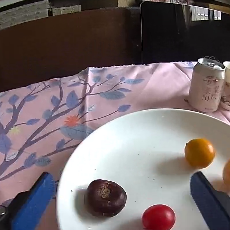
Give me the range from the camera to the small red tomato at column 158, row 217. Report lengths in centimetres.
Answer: Approx. 13.4 cm.
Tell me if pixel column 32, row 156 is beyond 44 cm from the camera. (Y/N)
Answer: N.
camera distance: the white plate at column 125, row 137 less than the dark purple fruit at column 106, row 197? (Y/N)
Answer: N.
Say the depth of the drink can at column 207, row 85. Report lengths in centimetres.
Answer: Approx. 27.7 cm.
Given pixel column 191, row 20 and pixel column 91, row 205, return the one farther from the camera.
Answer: Pixel column 191, row 20.
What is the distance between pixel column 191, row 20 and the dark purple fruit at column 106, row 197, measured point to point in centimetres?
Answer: Approx. 108.2 cm.
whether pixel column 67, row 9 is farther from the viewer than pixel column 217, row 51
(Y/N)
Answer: N.
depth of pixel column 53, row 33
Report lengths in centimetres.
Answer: Approx. 85.9 cm.
